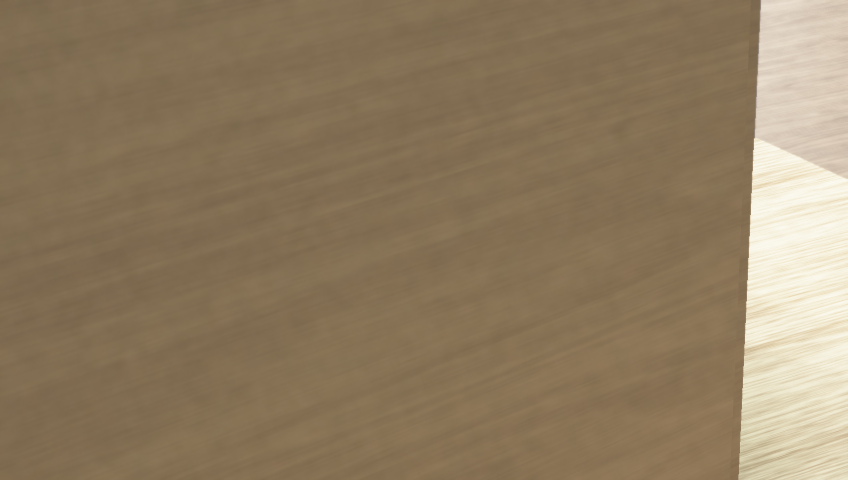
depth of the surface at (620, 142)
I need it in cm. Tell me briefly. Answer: 39.3 cm or so.
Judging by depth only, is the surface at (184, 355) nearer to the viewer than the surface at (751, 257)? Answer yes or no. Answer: yes
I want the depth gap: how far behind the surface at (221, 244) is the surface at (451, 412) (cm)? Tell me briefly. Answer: Roughly 5.5 cm.
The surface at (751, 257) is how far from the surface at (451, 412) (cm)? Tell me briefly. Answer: I'd say 38.7 cm.
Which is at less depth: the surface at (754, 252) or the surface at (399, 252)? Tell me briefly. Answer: the surface at (399, 252)
